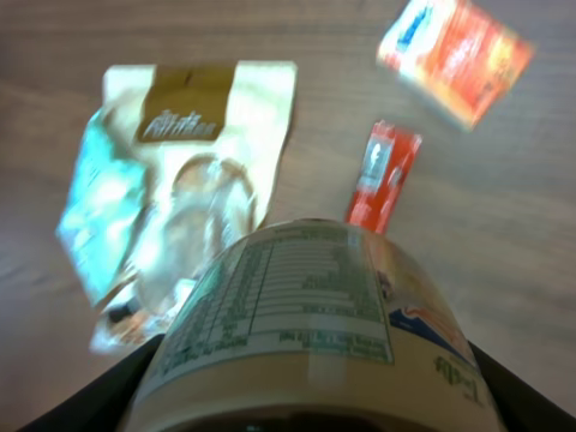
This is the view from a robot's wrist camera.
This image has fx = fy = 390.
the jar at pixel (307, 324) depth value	66 millimetres.
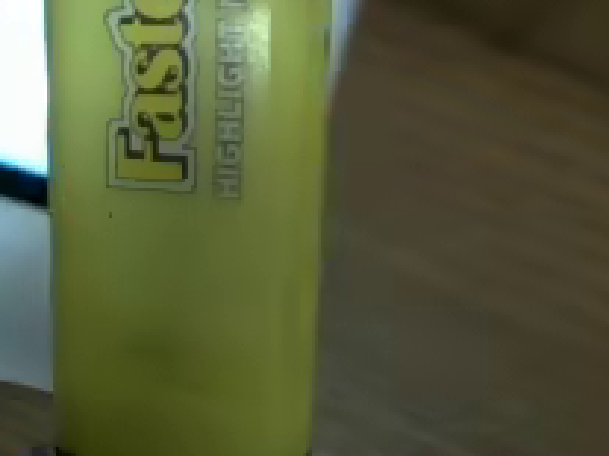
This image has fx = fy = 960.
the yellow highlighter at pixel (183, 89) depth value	78 millimetres.
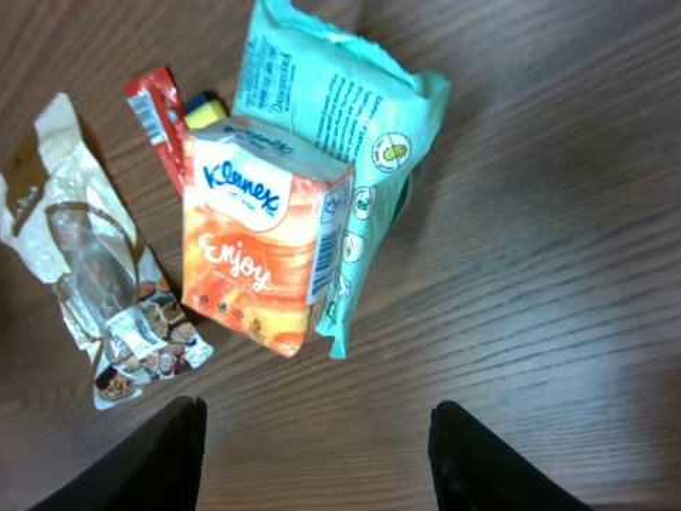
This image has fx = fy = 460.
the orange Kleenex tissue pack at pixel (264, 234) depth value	153 millimetres.
